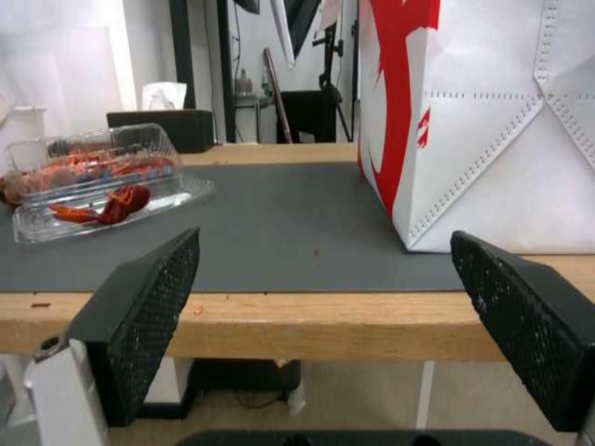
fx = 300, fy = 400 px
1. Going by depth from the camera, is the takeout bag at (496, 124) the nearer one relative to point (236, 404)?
yes
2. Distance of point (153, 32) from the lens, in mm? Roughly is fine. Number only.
899
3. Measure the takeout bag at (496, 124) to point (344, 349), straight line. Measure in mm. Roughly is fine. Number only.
171
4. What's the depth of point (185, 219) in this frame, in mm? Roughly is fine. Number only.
340
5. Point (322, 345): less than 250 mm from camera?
yes
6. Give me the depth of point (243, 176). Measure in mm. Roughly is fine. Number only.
509
